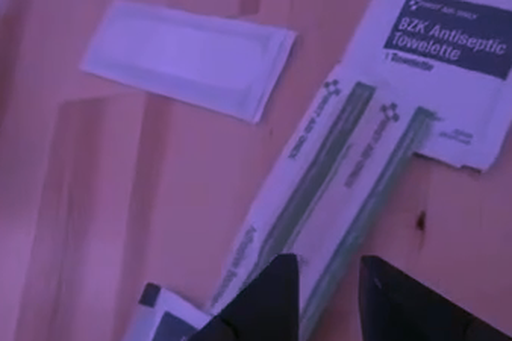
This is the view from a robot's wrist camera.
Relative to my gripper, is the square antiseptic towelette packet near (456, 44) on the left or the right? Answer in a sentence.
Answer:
To center on the square antiseptic towelette packet near (456, 44), the arm must translate right.
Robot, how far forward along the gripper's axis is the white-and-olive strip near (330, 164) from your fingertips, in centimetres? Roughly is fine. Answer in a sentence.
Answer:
In the gripper's forward direction, the gap from the tips to the white-and-olive strip near (330, 164) measures 4cm.
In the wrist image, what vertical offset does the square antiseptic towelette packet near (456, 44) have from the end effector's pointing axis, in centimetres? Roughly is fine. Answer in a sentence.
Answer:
In the gripper frame, the vertical correction needed to align with the square antiseptic towelette packet near (456, 44) is 4cm up.
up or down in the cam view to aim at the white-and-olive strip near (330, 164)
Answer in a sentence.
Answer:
In the wrist camera frame, the gripper points at the white-and-olive strip near (330, 164) by going up.
